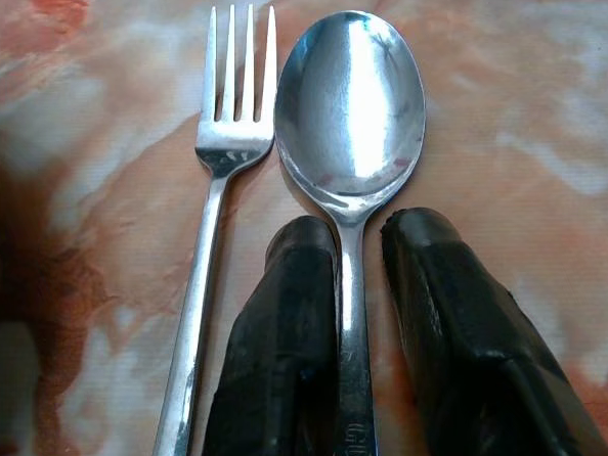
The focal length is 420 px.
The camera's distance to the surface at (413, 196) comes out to 118 mm.
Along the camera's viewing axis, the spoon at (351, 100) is 115 mm out.
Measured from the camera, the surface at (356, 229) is 104 mm away.
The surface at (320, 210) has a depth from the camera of 116 mm.
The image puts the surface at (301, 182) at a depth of 110 mm.
